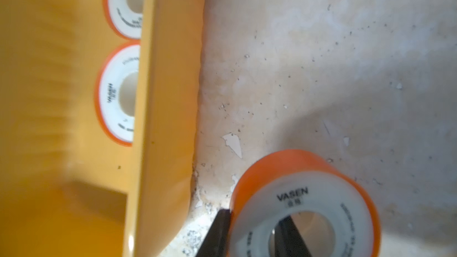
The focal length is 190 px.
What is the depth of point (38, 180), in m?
0.157
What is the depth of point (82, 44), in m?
0.176
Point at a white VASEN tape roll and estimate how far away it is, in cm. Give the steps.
Pixel: (291, 182)
Endpoints: (232, 216), (378, 216)
Size in pixels = 378 - 232 = 146 px
Real size ≈ 5.8 cm
Depth = focal length · real size / size in pixels = 190 · 5.8 / 146 = 7.5 cm
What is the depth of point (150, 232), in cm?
9.4
